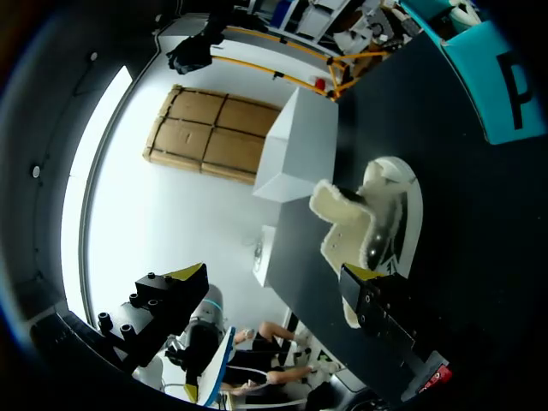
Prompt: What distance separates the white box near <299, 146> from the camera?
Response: about 430mm

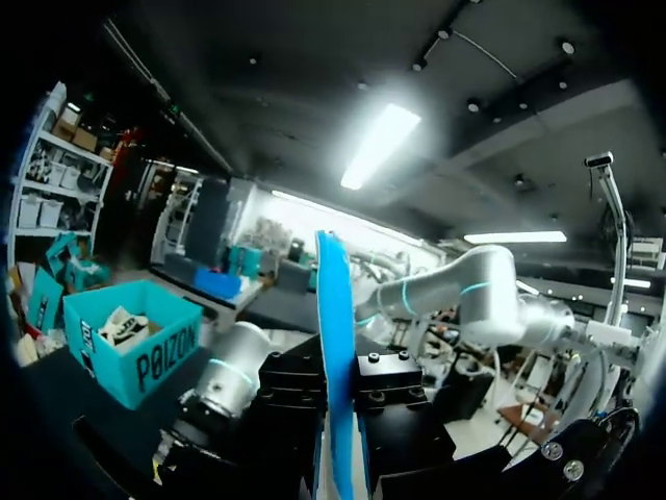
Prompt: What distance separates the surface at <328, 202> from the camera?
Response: about 4955mm

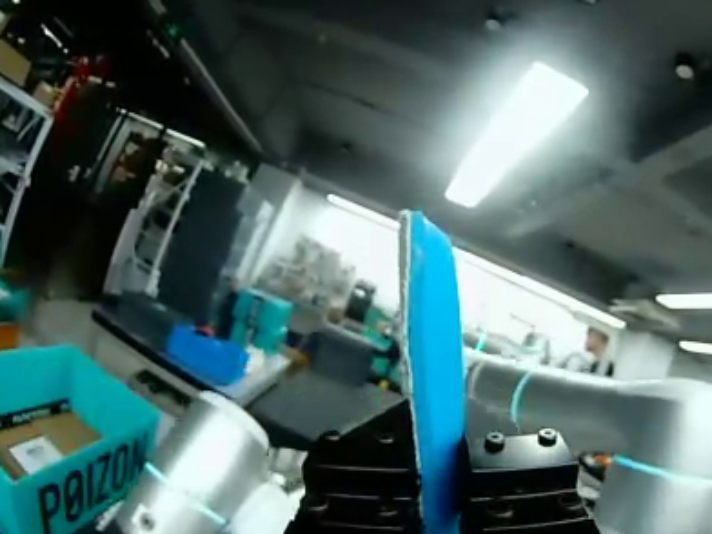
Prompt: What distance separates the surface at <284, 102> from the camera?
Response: about 4736mm

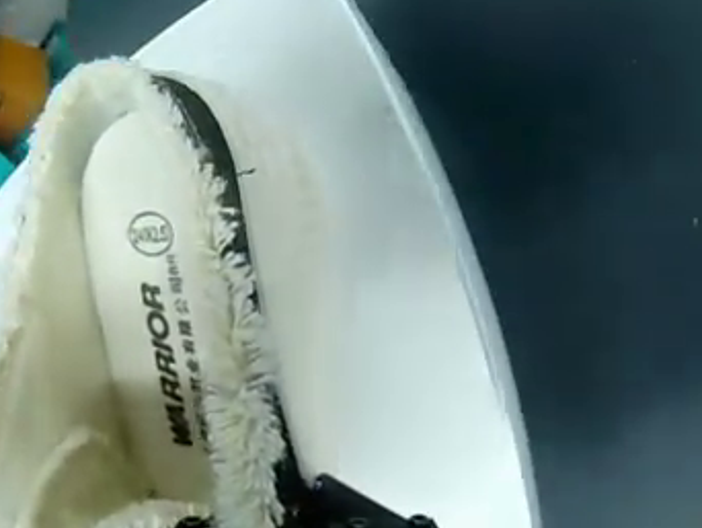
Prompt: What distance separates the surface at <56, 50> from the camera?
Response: about 1397mm

